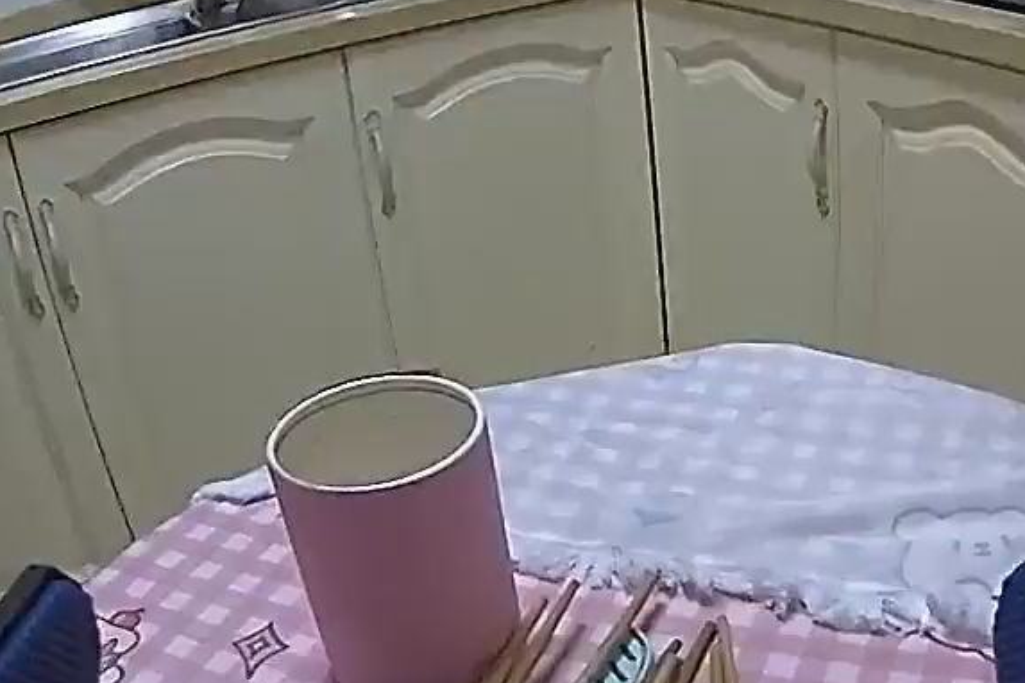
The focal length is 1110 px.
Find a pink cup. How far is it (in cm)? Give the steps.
Location: (376, 571)
Endpoints: (300, 577), (501, 517)
Span in pixels = sqrt((501 - 300)**2 + (577 - 517)**2) = 210 px
Actual span ~ 7.6 cm
Depth = focal length * actual span / span in pixels = 1110 * 7.6 / 210 = 40.2 cm
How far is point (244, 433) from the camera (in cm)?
144.7
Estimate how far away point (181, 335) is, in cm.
136.1
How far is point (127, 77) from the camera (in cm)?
123.4
